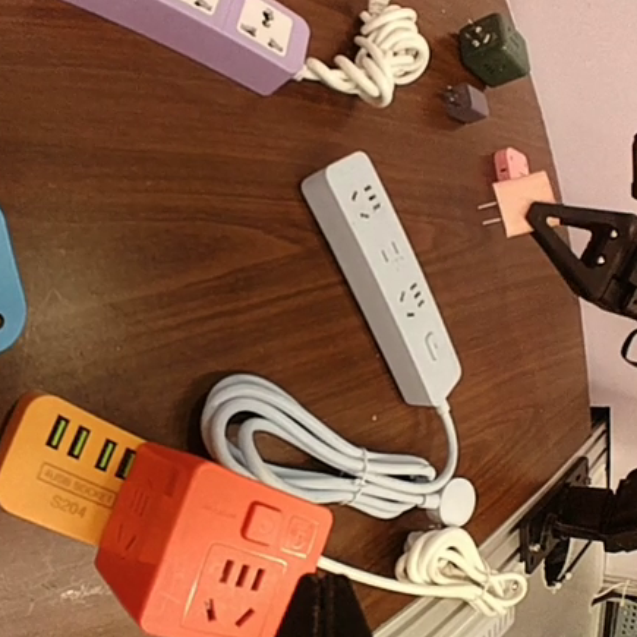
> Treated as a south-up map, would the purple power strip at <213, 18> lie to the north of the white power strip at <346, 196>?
No
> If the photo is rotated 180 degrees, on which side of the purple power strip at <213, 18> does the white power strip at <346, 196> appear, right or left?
Left
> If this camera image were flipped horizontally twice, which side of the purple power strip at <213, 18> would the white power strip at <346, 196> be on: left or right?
Right
